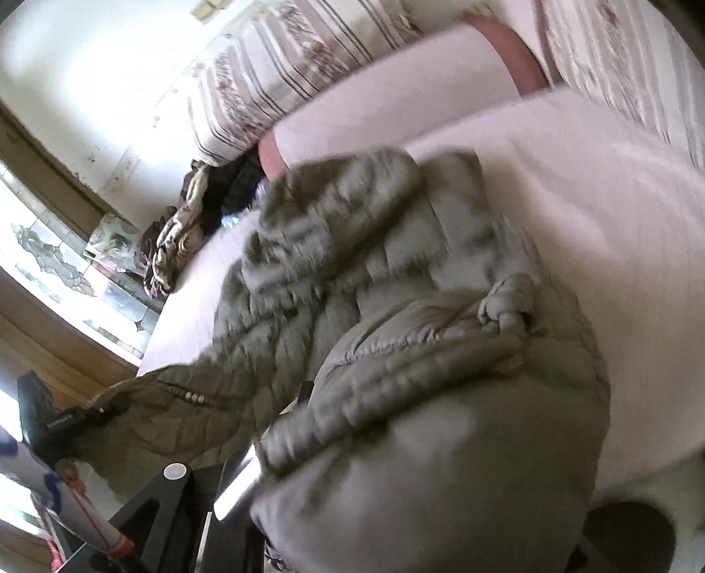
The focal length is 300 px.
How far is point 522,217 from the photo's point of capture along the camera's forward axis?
29.9 cm

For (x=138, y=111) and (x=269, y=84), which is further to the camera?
(x=138, y=111)

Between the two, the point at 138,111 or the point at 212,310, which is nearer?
the point at 212,310

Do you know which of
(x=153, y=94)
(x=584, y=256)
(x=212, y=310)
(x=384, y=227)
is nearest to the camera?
(x=584, y=256)

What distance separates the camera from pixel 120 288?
1.069 metres

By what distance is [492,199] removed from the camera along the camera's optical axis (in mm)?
345

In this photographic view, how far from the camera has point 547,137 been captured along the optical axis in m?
0.366

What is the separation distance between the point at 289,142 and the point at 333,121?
137 mm

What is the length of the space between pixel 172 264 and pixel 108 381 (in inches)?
21.96

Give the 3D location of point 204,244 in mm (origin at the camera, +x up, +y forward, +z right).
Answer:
(158, 952, -522)

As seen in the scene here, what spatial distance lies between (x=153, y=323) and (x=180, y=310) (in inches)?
26.42

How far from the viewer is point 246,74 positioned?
0.649 m

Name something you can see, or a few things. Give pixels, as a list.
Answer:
- jacket (389, 294)
- window (29, 251)

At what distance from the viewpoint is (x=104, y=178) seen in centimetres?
101.7

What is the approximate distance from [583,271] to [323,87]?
2.454ft

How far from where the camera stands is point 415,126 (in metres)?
0.631

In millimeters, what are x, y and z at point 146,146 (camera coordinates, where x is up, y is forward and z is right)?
(642, 959, -883)

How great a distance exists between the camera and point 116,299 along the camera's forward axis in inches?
40.94
